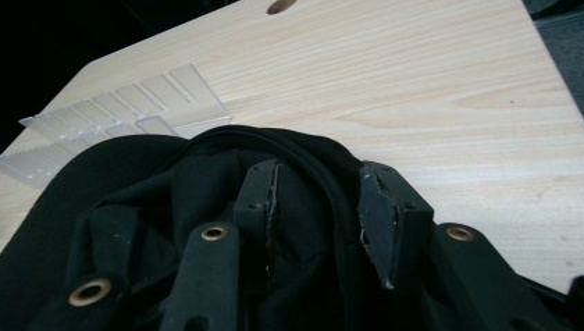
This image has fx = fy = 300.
distance the surface at column 562, row 117 to the surface at column 250, row 46: 13.0in.
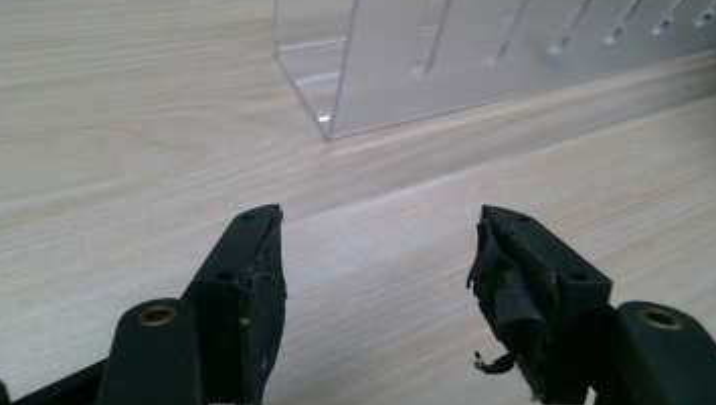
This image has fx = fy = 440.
distance the surface at column 49, row 339 to the surface at column 547, row 177: 8.1in.
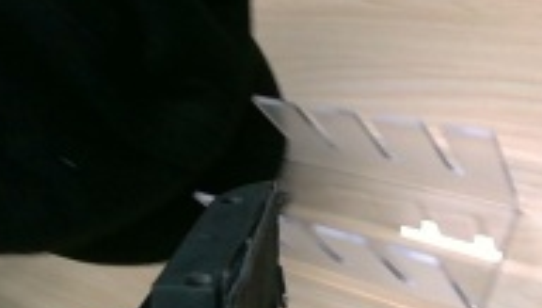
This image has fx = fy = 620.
distance the rack near column 396, row 207 to the surface at column 537, row 275: 3.6in.
